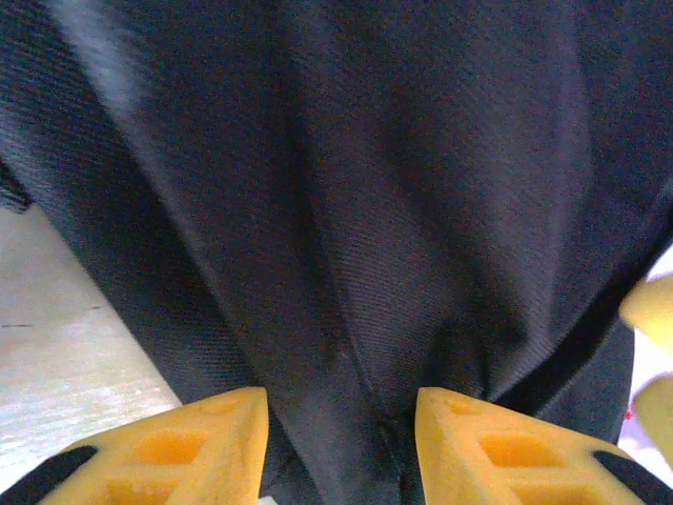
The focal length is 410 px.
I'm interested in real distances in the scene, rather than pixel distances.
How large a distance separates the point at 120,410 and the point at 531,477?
11.1 centimetres

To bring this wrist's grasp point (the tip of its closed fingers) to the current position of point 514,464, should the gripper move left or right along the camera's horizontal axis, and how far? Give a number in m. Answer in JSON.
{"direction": "right", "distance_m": 0.030}

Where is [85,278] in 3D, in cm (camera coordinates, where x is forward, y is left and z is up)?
(10.8, 6.6, -0.7)

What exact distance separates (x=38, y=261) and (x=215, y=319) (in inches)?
1.79

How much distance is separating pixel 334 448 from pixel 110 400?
0.215 feet

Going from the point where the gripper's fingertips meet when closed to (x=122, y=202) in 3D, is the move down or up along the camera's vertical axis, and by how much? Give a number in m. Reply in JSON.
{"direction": "up", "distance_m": 0.041}

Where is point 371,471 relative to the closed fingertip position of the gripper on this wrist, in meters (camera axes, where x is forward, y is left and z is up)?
(0.027, -0.009, -0.036)

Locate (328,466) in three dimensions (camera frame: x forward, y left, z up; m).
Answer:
(0.115, 0.002, -0.060)

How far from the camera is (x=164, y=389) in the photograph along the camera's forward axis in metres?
0.13

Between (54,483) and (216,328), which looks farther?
(216,328)

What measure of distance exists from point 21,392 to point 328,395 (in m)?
0.08

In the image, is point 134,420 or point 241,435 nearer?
point 241,435

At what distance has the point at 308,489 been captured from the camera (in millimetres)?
132

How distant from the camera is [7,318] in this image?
0.10 m

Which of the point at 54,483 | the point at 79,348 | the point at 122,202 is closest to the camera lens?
the point at 54,483

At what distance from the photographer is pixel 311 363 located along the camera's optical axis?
9.8 centimetres

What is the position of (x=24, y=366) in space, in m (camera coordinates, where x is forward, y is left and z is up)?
(0.101, 0.077, -0.028)

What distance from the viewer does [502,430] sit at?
70 mm

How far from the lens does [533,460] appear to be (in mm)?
69

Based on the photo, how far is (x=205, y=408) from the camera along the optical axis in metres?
0.08

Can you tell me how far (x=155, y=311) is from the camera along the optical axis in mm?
99

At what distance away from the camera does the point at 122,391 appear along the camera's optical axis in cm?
12.0

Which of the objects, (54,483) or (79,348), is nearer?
(54,483)

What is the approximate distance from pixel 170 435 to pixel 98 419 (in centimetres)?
6.1

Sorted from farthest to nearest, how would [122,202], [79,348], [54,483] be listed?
[79,348] > [122,202] > [54,483]

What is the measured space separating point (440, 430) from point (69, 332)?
0.313 feet

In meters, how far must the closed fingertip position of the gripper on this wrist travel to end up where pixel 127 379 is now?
0.07
